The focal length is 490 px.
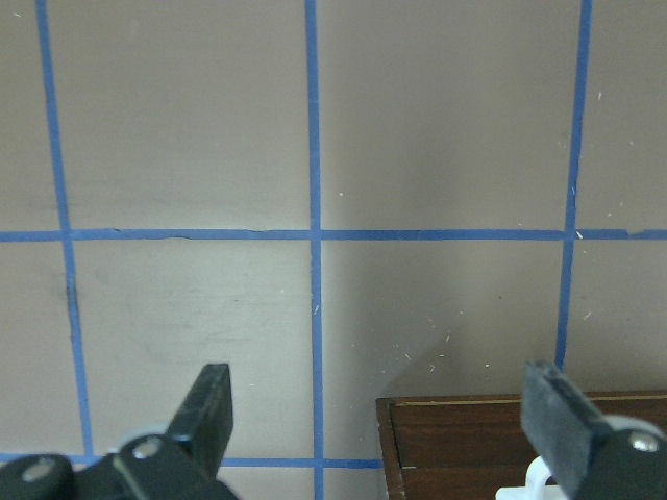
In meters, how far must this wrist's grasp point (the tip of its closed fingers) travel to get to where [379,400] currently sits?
0.337

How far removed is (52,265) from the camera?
465 mm

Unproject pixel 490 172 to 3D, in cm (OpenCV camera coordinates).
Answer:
(13.6, -7.1, 44.8)

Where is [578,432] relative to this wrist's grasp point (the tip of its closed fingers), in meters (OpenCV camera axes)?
(0.041, 0.002, -0.052)

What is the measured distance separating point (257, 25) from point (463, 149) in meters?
0.213

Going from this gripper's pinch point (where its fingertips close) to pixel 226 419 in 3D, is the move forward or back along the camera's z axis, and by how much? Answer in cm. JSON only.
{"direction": "back", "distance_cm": 2.2}

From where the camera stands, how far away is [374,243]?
1.506ft

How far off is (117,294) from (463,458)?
13.59 inches

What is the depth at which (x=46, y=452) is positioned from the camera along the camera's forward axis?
0.497 metres

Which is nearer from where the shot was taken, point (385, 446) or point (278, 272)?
point (385, 446)

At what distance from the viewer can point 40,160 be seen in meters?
0.449

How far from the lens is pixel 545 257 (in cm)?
46.0

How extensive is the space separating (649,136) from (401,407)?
338 millimetres

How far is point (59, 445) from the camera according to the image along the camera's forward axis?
49.5cm

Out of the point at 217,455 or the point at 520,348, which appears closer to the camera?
the point at 217,455

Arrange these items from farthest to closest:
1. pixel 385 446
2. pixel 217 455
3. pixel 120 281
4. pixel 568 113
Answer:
1. pixel 120 281
2. pixel 568 113
3. pixel 385 446
4. pixel 217 455

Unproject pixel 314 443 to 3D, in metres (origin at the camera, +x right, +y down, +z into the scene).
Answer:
(-0.028, 0.196, 0.491)

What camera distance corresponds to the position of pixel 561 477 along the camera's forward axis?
4.57 inches

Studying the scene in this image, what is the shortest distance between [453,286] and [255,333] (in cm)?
19.6

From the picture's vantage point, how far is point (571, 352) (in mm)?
474

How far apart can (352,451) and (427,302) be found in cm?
17.1

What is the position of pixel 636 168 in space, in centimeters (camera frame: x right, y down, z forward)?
(27.0, -7.4, 44.6)

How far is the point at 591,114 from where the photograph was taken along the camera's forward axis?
1.438ft

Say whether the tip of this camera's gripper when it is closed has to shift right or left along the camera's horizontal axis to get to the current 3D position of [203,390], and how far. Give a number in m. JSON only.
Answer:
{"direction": "left", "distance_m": 0.047}

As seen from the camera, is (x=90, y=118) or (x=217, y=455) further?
(x=90, y=118)

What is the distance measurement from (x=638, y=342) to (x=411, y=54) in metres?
0.350

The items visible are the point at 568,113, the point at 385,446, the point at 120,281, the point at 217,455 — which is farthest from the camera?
the point at 120,281
